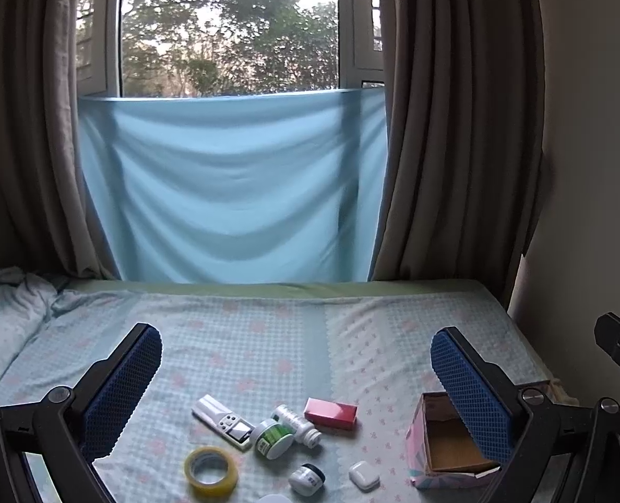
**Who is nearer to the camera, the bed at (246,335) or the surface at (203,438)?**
surface at (203,438)

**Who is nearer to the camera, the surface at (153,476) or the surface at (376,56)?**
surface at (153,476)

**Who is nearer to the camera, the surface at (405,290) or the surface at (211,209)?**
surface at (405,290)

